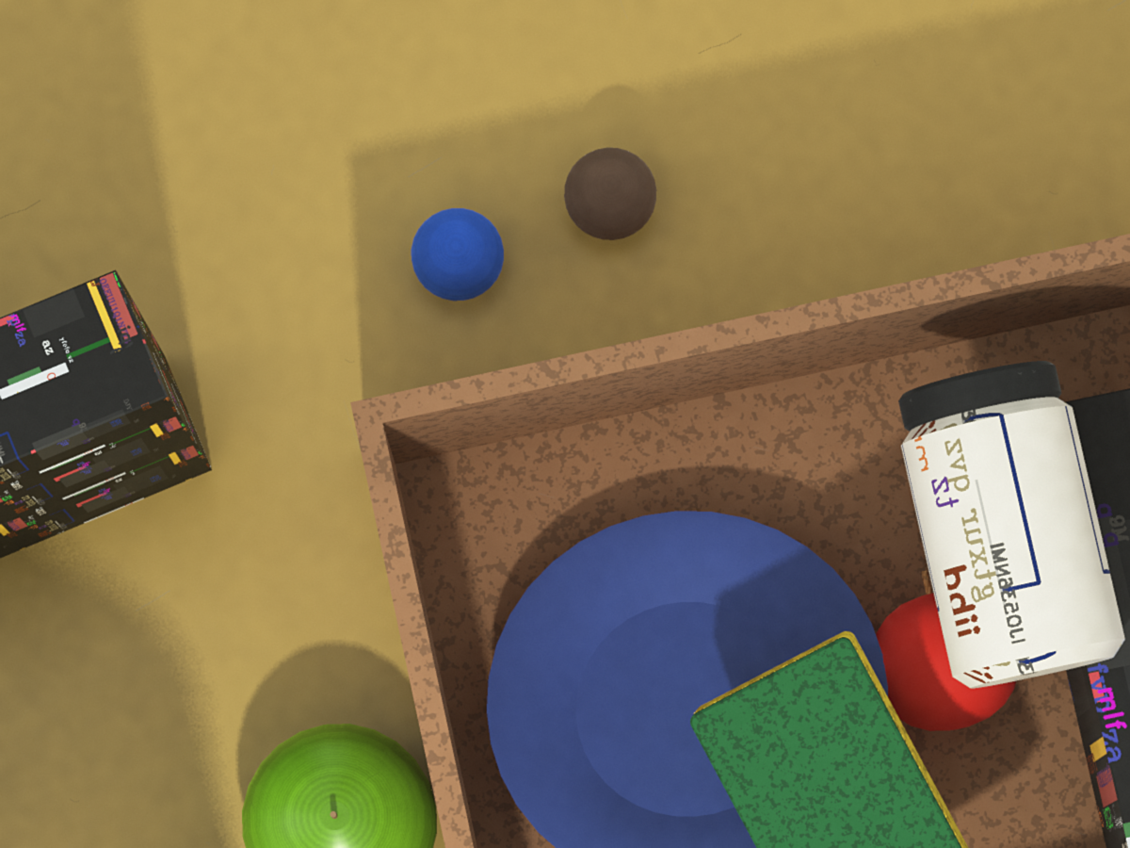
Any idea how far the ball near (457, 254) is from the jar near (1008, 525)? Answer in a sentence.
The distance of the ball near (457, 254) from the jar near (1008, 525) is about 0.27 meters.
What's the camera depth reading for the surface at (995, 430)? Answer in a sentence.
The distance between the lens and the surface at (995, 430) is 1.74 meters.
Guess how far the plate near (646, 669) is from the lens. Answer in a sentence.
Measured from the camera, the plate near (646, 669) is 1.83 meters away.
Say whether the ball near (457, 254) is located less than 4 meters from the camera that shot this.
Yes.
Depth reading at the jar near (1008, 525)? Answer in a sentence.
Measured from the camera, the jar near (1008, 525) is 1.73 meters away.
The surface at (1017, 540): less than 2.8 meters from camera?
Yes.
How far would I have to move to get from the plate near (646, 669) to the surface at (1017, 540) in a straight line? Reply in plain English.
Straight-line distance, the plate near (646, 669) to the surface at (1017, 540): 0.19 meters.
